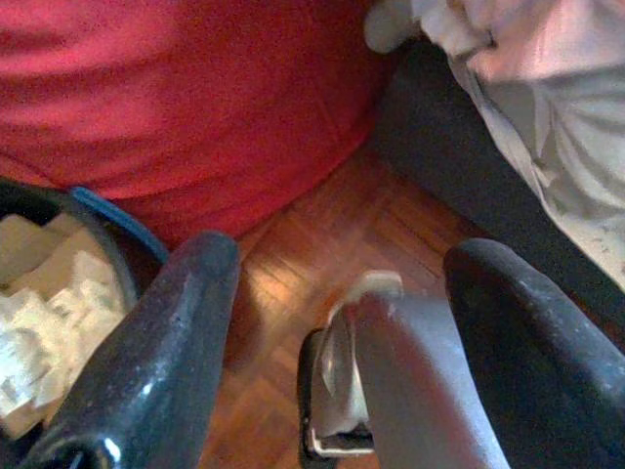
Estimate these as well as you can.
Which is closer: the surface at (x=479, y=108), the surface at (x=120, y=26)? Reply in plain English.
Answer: Of the surface at (x=479, y=108) and the surface at (x=120, y=26), the camera is closer to the surface at (x=120, y=26).
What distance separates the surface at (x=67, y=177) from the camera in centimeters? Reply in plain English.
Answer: From the viewpoint of this photo, the surface at (x=67, y=177) is 29.9 centimeters away.
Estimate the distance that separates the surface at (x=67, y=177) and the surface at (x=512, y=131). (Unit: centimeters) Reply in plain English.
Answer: Measured point to point, the surface at (x=67, y=177) and the surface at (x=512, y=131) are 37.8 centimeters apart.
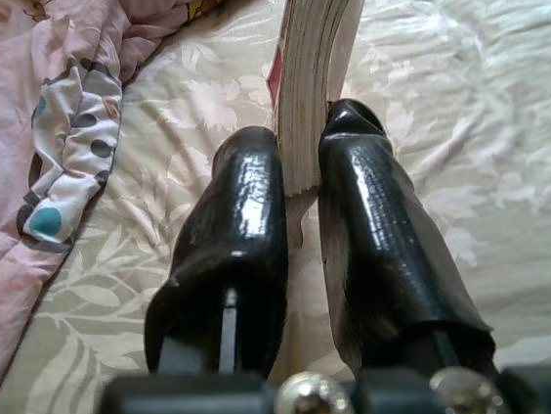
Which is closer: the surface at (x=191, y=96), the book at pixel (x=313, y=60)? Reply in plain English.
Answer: Of the surface at (x=191, y=96) and the book at pixel (x=313, y=60), the camera is closer to the book at pixel (x=313, y=60).
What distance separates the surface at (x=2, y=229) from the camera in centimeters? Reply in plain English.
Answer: From the viewpoint of this photo, the surface at (x=2, y=229) is 33.7 centimeters away.
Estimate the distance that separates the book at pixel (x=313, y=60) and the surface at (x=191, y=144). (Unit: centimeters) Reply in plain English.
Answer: Measured point to point, the book at pixel (x=313, y=60) and the surface at (x=191, y=144) are 32.6 centimeters apart.
